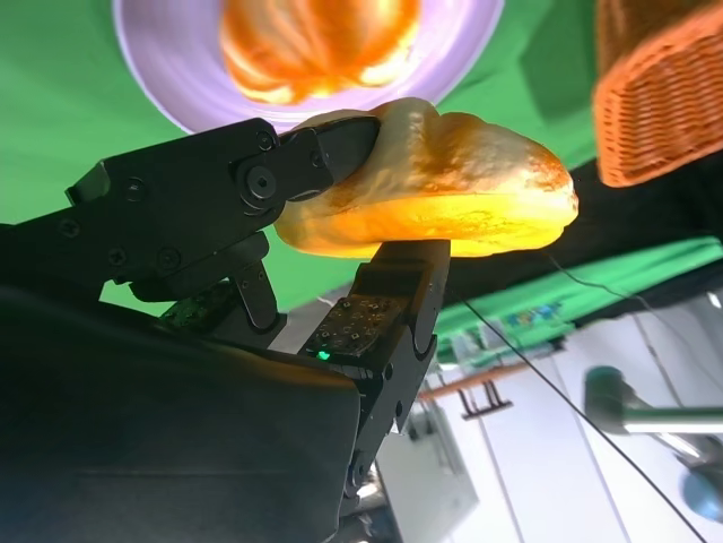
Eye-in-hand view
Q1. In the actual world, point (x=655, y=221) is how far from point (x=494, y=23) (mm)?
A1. 615 mm

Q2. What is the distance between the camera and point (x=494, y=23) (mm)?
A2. 253 mm

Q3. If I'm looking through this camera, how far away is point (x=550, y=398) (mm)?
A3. 1778 mm

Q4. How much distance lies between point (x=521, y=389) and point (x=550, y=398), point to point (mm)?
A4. 117 mm

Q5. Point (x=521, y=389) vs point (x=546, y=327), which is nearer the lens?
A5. Point (x=546, y=327)

